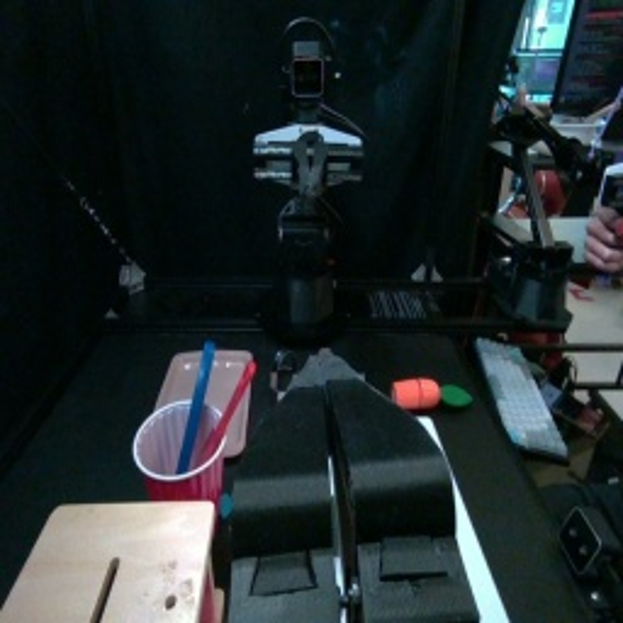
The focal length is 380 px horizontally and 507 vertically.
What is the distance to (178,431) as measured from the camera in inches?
17.92

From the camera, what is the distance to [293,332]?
763mm

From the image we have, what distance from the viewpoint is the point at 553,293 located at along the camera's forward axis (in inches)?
30.35

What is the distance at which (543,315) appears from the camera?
30.84 inches
